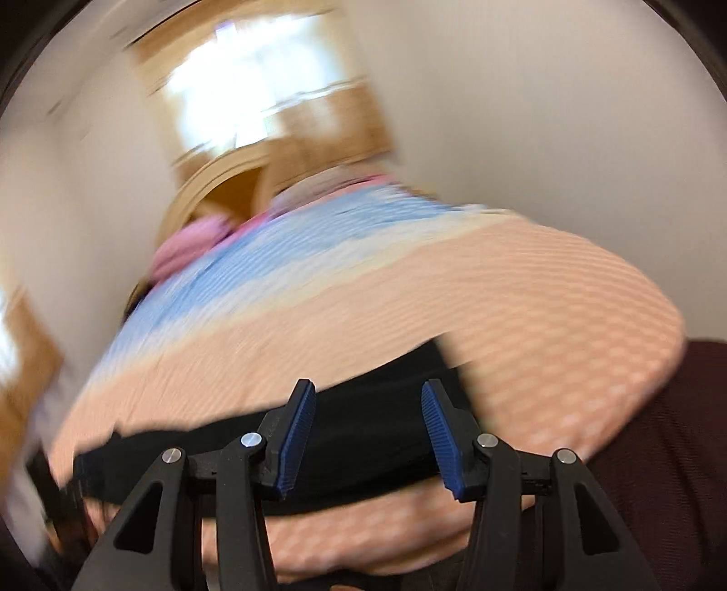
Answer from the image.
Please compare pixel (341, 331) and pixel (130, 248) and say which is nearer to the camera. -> Pixel (341, 331)
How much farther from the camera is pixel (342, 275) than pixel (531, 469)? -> 0.481 meters
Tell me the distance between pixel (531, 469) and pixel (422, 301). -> 0.280 meters
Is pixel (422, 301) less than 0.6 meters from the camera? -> Yes
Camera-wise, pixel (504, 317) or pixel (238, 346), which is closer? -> Pixel (504, 317)
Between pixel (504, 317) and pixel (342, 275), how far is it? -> 0.357 meters
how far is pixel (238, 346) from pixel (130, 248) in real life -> 2.232 meters
